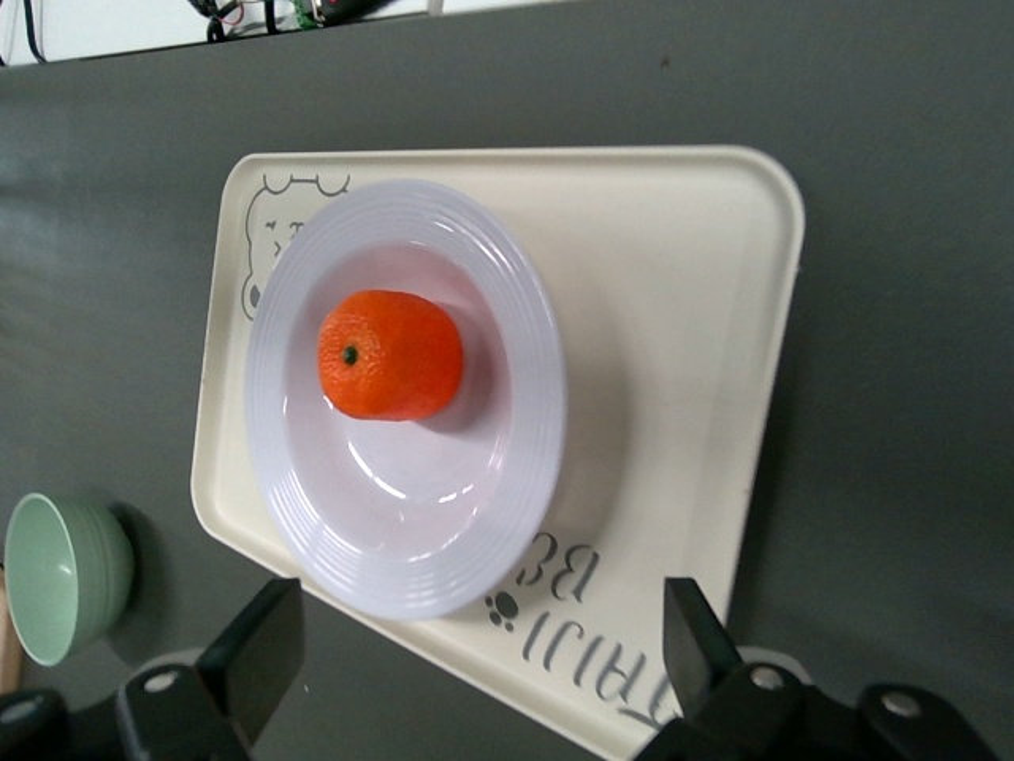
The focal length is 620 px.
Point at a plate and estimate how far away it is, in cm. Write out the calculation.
Pixel: (406, 516)
Edges: (405, 181), (405, 617)
Size in pixels = 617 - 181 = 436 px
Actual size ≈ 22.2 cm
Distance from the camera = focal length * actual size / size in pixels = 620 * 22.2 / 436 = 31.6 cm
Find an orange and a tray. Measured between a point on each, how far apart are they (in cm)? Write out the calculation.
Orange: pixel (388, 344), depth ≈ 28.4 cm
Tray: pixel (663, 249), depth ≈ 26.9 cm
Difference in the image plane ≈ 13.0 cm
Depth difference = 28.4 - 26.9 = 1.5 cm
Distance = sqrt(difference in the image plane^2 + depth difference^2) = sqrt(13.0^2 + 1.5^2) = 13.1 cm
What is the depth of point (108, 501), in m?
0.540
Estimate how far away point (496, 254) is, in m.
0.283
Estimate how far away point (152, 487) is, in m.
0.499
